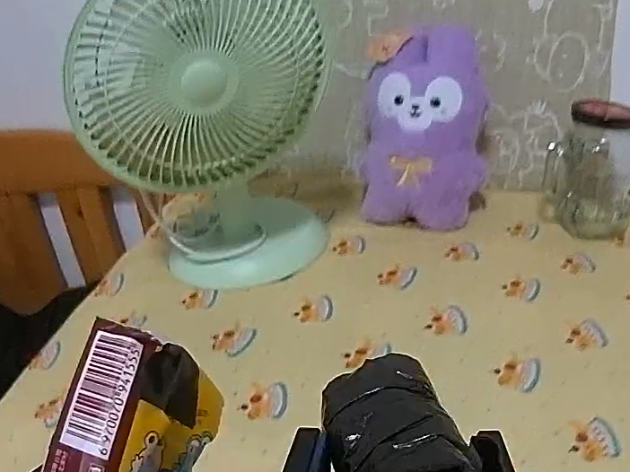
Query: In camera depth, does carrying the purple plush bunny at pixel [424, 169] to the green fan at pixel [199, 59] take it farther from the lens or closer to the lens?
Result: closer
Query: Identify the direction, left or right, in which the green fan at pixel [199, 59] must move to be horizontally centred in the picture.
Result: right
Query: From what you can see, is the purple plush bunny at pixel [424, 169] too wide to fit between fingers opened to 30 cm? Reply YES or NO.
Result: NO
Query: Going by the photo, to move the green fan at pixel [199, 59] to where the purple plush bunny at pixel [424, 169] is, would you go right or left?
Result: right
